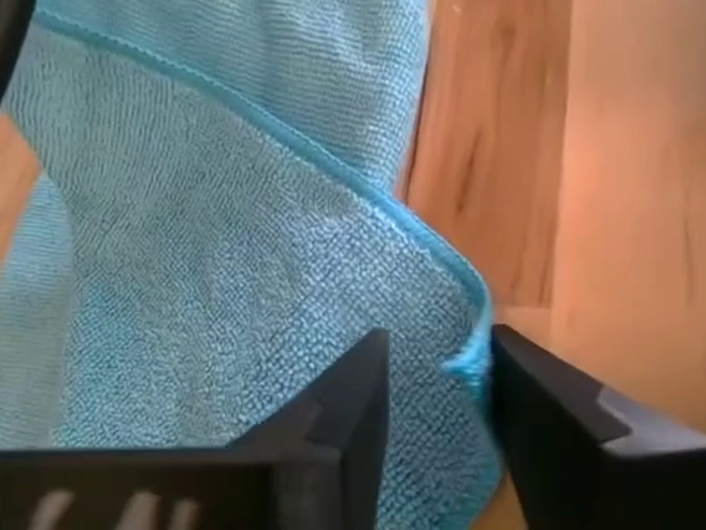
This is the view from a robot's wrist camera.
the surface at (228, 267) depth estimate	13.4 cm.
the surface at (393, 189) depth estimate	12.7 cm.
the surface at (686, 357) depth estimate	8.6 cm.
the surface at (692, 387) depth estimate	8.5 cm.
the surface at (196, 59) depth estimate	16.1 cm.
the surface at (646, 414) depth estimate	6.2 cm.
